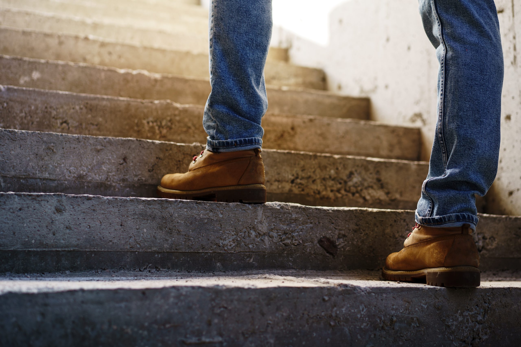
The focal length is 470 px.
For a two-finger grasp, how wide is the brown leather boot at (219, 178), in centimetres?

12.9 cm

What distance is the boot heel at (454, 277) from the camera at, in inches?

42.1 in

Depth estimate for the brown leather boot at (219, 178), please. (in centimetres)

120.7 cm

